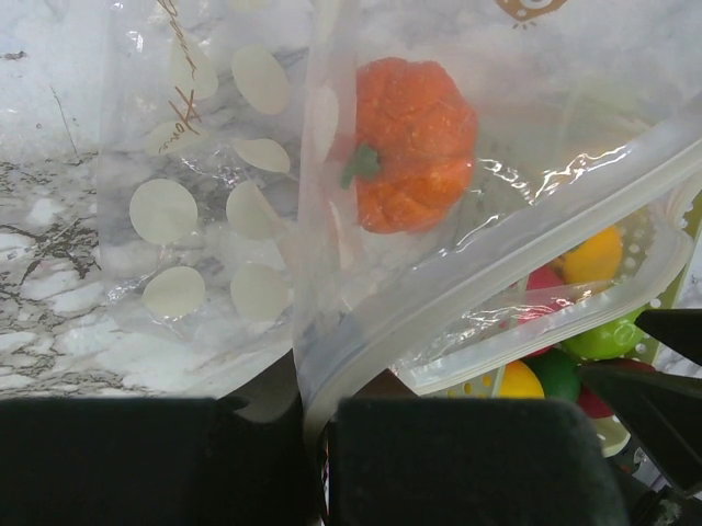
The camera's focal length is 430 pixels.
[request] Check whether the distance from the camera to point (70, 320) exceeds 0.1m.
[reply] yep
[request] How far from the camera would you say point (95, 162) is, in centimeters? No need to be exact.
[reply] about 22cm
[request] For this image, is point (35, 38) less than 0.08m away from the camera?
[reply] nope
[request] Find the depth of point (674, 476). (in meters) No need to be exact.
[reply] about 0.23m
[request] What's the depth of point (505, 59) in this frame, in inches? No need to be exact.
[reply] about 13in
